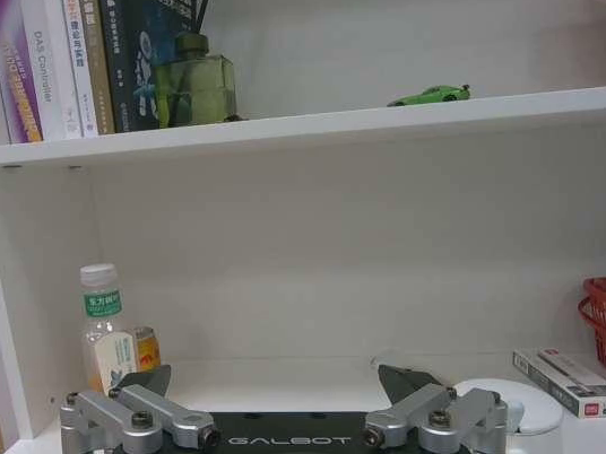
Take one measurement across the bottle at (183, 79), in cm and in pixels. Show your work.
Actual span: about 9.5 cm
Opposite edges: (155, 82), (233, 74)
Span in pixels = sqrt((233 - 155)^2 + (82 - 74)^2) = 78 px
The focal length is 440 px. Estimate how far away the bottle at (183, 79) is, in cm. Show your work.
Depth = focal length * actual span / span in pixels = 440 * 9.5 / 78 = 53.6 cm
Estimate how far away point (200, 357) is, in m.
0.744
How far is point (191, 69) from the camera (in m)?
0.524
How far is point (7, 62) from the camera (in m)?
0.502
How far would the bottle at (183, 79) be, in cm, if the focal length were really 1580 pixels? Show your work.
Depth = focal length * actual span / span in pixels = 1580 * 9.5 / 78 = 192.4 cm
